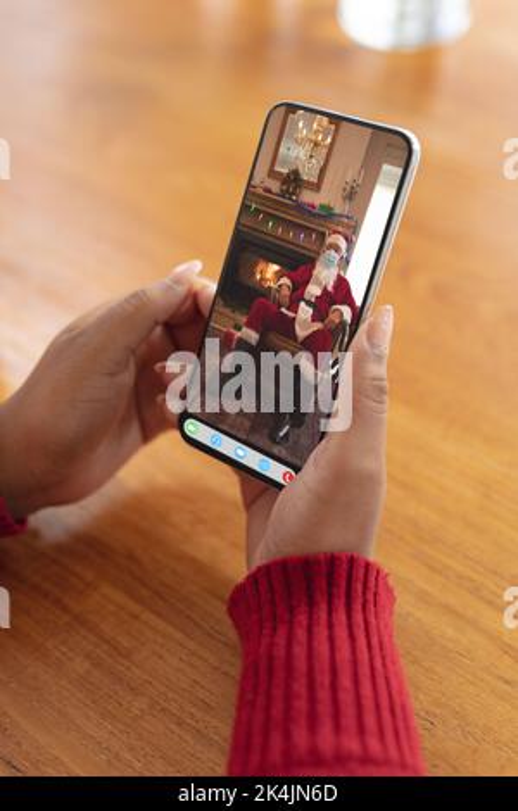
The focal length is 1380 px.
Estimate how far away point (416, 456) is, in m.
0.58
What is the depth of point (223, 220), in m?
0.70
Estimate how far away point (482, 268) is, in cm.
66.7
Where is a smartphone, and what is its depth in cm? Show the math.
Location: (294, 285)
Edges: (235, 465), (353, 116)
Size in pixels = √((353 - 235)² + (465 - 116)²) = 368 px
Actual size ≈ 14.2 cm
Depth = focal length × actual size / size in pixels = 1380 × 14.2 / 368 = 53.2 cm
